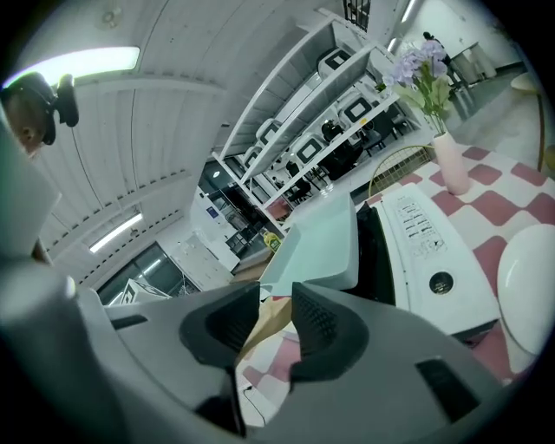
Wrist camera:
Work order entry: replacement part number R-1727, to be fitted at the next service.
The spot at (368,151) or the point located at (326,239): which one is farther away from the camera? The spot at (368,151)
Compared with the spot at (368,177), is the spot at (189,186) farther from the camera? Return a boolean. True
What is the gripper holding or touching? Apparently a tan, flat piece of something
The spot at (160,274) — depth, in metres? 2.78m
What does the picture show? A tilted fisheye view from a gripper over a table with a red and white checked cloth, holding a white appliance with a dial, a pale tray, a white plate and a vase of purple flowers, with shelves and a large room behind.
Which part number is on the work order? The part number is R-1727.
